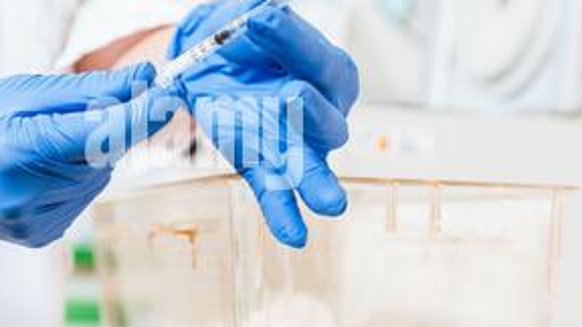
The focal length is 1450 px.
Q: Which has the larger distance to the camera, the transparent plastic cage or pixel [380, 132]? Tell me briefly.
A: The more distant is pixel [380, 132].
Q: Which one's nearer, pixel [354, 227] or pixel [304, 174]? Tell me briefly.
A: Pixel [304, 174], by the look of it.
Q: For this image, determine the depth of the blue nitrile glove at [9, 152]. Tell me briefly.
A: Close to 895 mm.
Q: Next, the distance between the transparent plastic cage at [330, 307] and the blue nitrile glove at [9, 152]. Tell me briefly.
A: Around 253 mm, point to point.
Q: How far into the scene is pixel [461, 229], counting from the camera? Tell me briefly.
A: Depth: 980 mm.
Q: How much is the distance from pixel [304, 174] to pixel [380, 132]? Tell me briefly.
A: It comes to 595 mm.
